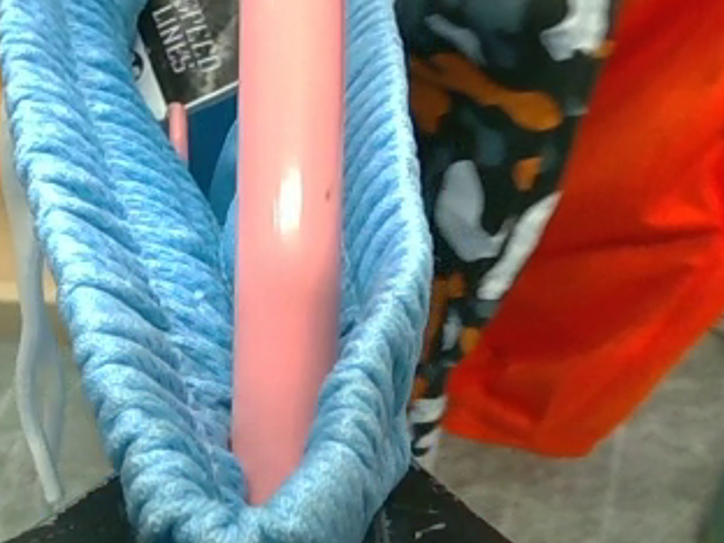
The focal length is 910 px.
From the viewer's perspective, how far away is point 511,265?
1.072ft

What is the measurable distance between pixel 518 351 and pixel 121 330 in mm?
539

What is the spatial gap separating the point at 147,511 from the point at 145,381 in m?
0.01

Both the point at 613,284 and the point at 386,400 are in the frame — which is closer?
the point at 386,400

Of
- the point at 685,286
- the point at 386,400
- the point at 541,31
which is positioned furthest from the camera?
the point at 685,286

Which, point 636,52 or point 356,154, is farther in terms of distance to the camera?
point 636,52

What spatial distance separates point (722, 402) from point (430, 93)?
20.79 inches

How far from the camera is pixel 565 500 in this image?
666mm

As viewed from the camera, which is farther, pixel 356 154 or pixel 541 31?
pixel 541 31

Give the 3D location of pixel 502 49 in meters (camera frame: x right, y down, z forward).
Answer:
(0.046, -0.073, 0.303)

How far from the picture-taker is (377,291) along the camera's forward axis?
9.9cm

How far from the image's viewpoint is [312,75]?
0.10m

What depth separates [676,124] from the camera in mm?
429

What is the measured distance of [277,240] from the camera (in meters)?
0.09

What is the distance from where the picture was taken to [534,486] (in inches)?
26.15

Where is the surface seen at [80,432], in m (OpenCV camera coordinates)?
(-0.186, 0.107, 0.591)

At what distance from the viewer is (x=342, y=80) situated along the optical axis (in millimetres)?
98

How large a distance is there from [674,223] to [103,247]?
403mm

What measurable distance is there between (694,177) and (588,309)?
0.398 feet

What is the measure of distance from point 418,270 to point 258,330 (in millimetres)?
19

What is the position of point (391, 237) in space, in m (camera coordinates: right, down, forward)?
(0.003, -0.004, 0.102)

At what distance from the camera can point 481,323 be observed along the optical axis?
34.6 cm

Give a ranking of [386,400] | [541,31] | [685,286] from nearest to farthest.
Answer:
[386,400], [541,31], [685,286]
